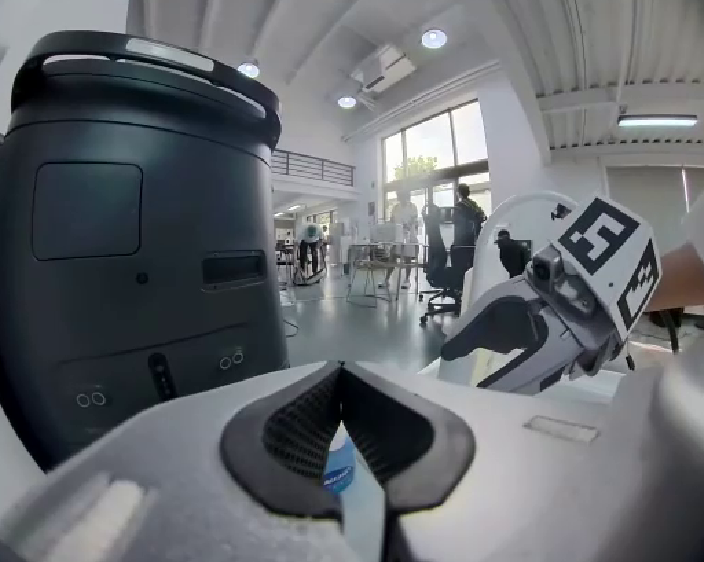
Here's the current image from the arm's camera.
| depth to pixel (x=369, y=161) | 596.3 centimeters |
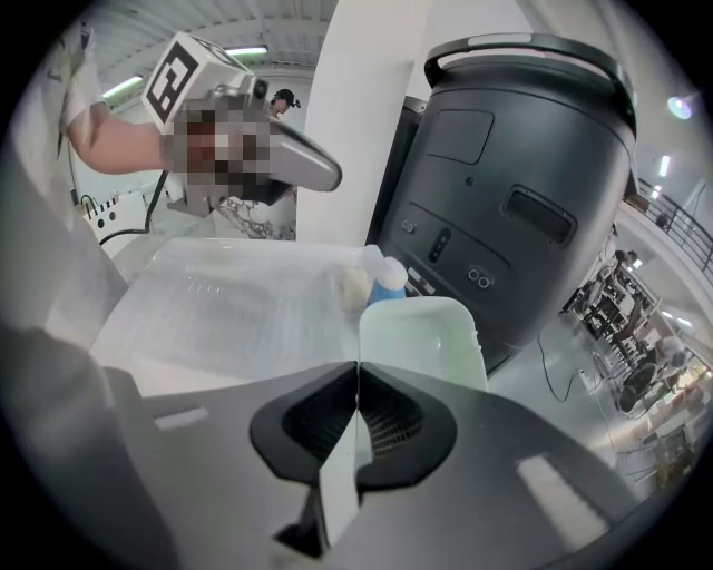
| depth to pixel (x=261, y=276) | 27.3 centimeters |
